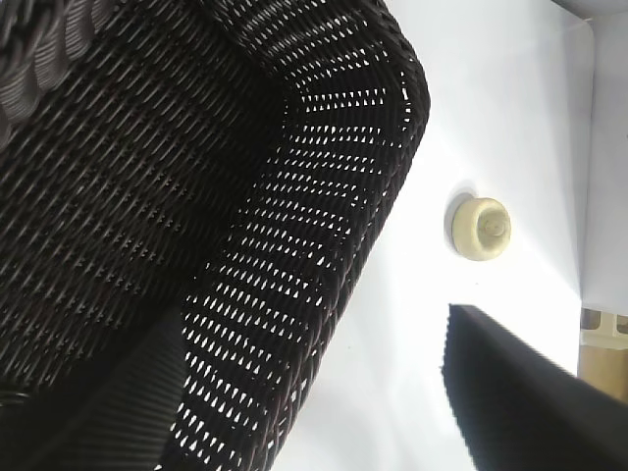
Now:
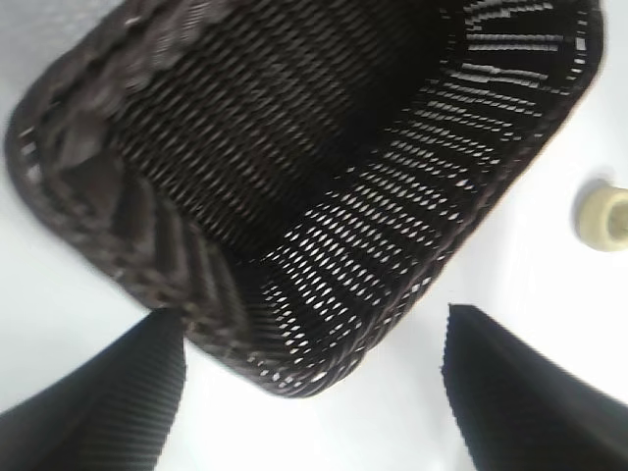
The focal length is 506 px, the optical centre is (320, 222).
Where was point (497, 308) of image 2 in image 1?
[399, 346]
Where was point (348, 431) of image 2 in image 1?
out of view
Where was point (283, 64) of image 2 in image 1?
[95, 175]
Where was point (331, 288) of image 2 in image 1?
[207, 420]
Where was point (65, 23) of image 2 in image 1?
out of view
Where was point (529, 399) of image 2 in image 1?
on the gripper
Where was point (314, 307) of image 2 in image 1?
[191, 450]
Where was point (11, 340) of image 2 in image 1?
out of view
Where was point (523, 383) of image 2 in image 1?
on the gripper
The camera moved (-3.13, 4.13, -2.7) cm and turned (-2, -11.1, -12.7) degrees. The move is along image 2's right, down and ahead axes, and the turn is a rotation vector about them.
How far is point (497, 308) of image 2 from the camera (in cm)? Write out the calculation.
In image 1: (399, 346)
Lens distortion: small
Without the rotation = (399, 346) rotated by (2, 11.1, 12.7) degrees = (473, 359)
Shift in y = 359 - 308 = 51 px
Pixels from centre = 359 - 222 = 137 px
Depth = (focal length × move down - pixels from centre × move ahead) / shift = (506 × 4.13 - 137 × (-2.7)) / 51 = (2089.78 - (-369.9)) / 51 = 2459.68 / 51 = 48.2 cm
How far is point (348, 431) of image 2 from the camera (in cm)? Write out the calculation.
In image 1: out of view, so can't triangulate
Depth by eye ≈ 39.8 cm
